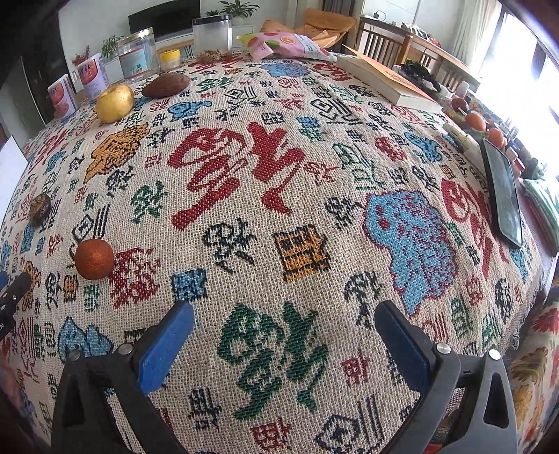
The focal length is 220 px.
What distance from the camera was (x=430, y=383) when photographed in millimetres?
46

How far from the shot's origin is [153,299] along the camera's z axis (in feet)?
0.372

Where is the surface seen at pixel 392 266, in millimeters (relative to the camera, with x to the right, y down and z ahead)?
(76, 18, 135)

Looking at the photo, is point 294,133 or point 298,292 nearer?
point 298,292

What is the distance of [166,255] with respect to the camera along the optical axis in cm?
12.7

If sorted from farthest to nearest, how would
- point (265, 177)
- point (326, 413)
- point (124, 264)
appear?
1. point (265, 177)
2. point (124, 264)
3. point (326, 413)

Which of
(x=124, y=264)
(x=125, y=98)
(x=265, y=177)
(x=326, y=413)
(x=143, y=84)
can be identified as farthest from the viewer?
(x=143, y=84)

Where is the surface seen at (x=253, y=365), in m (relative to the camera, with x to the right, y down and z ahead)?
(-0.016, 0.068, 0.101)

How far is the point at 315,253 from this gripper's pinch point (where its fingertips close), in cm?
3.5

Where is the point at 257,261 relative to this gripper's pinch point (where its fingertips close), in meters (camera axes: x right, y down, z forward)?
(-0.017, -0.024, 0.001)

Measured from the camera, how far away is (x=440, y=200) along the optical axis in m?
0.168

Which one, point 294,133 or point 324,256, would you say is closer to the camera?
point 324,256

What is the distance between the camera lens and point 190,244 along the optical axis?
0.132 meters

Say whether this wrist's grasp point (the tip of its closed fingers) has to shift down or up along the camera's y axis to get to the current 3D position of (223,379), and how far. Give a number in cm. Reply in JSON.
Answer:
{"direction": "down", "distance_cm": 3.9}

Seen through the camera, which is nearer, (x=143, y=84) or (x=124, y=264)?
(x=124, y=264)

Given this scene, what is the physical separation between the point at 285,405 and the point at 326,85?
0.370 metres

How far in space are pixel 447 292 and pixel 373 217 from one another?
0.086 meters

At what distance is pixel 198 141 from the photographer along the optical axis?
18.3cm

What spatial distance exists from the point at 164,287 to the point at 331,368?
0.110m

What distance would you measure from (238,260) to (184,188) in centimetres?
7.7

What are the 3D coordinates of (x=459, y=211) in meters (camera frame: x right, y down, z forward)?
(0.186, -0.031, 0.168)

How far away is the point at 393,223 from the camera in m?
0.149

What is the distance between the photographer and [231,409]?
0.289ft

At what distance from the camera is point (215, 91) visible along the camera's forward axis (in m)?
0.237

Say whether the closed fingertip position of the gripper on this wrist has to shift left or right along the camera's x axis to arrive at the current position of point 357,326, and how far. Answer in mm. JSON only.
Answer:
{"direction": "right", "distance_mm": 43}

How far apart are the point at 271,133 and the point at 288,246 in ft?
0.404

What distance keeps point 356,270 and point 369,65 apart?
40.1 cm
